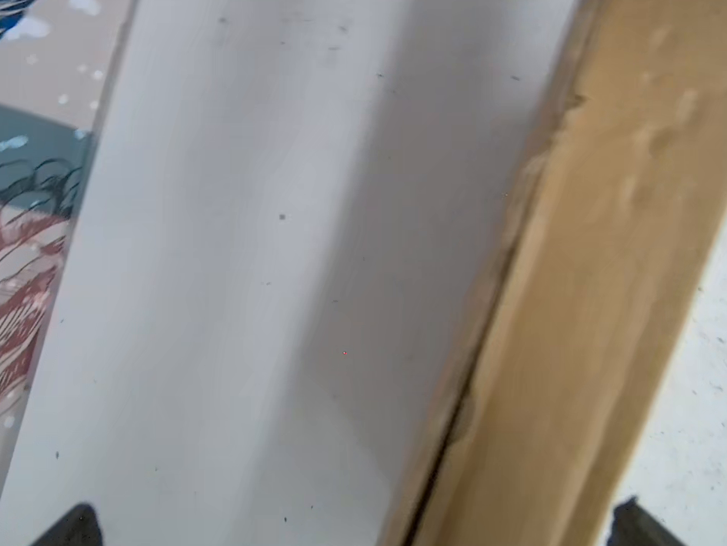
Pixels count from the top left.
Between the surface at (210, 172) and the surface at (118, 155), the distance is 11.8 centimetres.
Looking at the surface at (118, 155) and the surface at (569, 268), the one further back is the surface at (118, 155).
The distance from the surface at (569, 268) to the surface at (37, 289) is 55.3 centimetres.
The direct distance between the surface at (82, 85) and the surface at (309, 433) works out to 40.5 centimetres.
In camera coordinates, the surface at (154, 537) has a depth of 43.0 centimetres.
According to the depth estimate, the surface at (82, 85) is 51.4 centimetres from the camera.
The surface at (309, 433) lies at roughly 37.7 centimetres from the camera.
